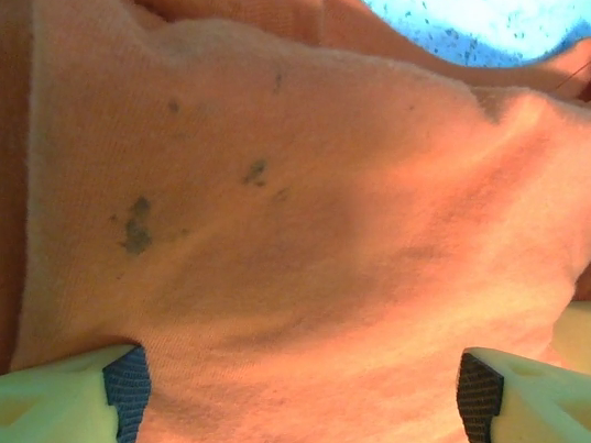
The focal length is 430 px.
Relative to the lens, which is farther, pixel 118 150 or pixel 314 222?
pixel 314 222

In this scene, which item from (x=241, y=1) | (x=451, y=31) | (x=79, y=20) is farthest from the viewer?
(x=451, y=31)

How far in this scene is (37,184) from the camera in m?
0.073

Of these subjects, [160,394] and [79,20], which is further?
[160,394]

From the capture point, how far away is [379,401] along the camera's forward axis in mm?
130

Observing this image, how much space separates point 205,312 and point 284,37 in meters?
0.066

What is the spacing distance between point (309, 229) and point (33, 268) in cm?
5.8

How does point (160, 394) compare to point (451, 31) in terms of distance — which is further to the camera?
point (451, 31)

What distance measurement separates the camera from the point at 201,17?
8.9 cm

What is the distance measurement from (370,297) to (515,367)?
42 millimetres

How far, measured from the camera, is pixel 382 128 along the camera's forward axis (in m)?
0.098

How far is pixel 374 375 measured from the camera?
0.126 metres

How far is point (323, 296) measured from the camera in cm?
10.9

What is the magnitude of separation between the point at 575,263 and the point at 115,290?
0.168 metres

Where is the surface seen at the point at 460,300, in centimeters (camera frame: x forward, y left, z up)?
(13.2, -5.1, -2.4)

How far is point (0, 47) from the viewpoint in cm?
7.0

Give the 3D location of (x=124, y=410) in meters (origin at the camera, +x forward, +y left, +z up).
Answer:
(0.085, 0.034, -0.037)

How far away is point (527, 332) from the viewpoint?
161mm

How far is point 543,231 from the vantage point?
14.9 centimetres

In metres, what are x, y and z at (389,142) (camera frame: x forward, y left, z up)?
(0.100, -0.022, 0.019)

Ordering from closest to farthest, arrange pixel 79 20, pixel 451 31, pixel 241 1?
pixel 79 20 → pixel 241 1 → pixel 451 31

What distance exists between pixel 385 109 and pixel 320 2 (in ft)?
0.106
